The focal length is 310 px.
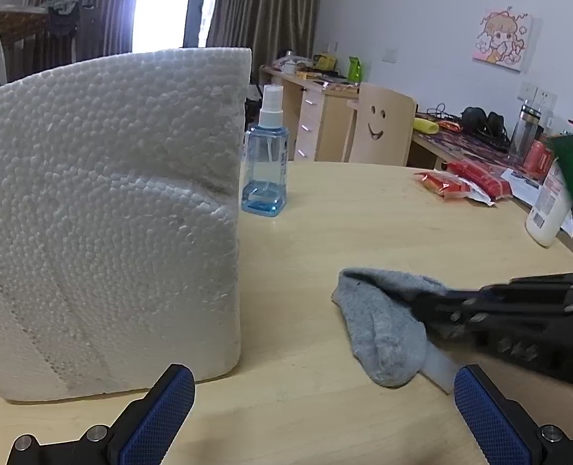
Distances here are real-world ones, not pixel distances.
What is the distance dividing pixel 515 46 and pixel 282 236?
1369 mm

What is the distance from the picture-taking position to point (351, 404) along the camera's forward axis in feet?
0.493

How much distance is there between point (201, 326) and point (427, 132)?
2.892 feet

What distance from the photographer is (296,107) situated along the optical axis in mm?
2272

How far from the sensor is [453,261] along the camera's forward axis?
28.0 cm

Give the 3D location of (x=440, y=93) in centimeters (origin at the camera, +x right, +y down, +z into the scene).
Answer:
(77.0, -76.3, 137.3)

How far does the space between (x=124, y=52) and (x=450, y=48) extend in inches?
120.51

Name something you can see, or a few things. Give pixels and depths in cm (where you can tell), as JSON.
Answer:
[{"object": "clear blue plastic spray bottle", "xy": [265, 153]}, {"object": "pale wooden round table", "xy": [321, 440], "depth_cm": 13.2}, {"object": "large white polystyrene foam block", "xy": [80, 228], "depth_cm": 8.7}]

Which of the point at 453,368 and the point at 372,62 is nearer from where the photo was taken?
the point at 453,368

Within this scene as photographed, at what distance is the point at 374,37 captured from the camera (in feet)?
6.206

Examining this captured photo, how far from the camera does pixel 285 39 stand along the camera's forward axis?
2.946 metres

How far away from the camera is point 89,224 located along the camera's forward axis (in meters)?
0.088

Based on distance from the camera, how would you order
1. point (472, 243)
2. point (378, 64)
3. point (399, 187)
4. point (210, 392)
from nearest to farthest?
1. point (210, 392)
2. point (472, 243)
3. point (399, 187)
4. point (378, 64)

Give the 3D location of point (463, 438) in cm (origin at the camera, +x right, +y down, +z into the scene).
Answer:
(10.1, 11.7, 12.8)

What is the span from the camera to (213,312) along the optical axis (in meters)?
0.129

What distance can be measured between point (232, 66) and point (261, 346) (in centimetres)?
15.6

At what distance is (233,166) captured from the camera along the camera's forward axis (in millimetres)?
100

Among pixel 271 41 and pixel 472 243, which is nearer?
pixel 472 243
